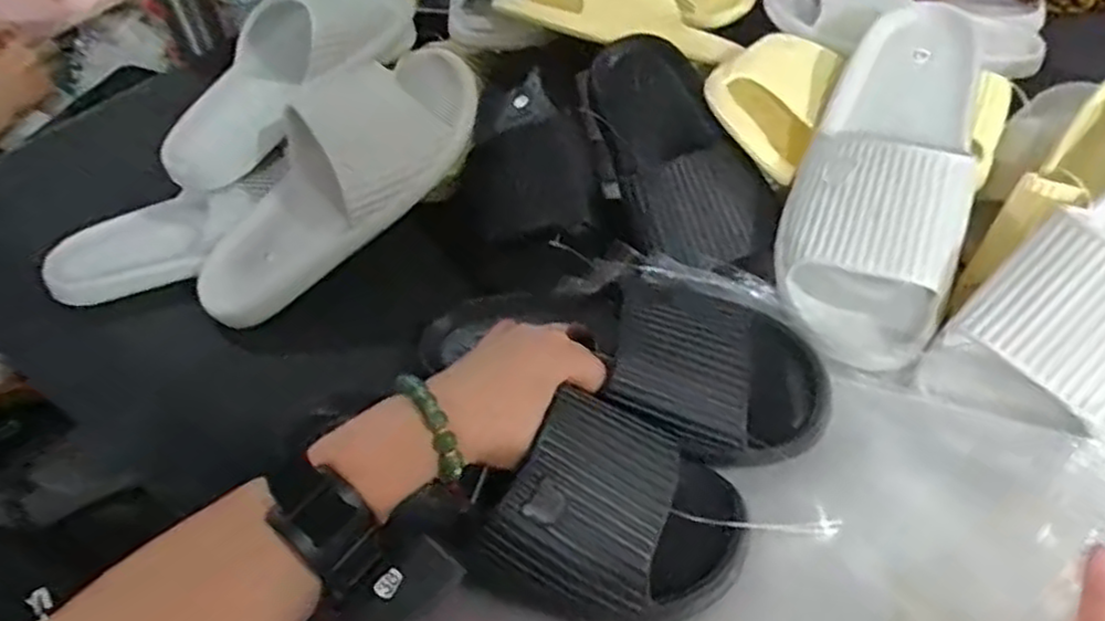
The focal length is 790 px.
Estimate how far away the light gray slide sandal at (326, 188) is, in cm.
59.9
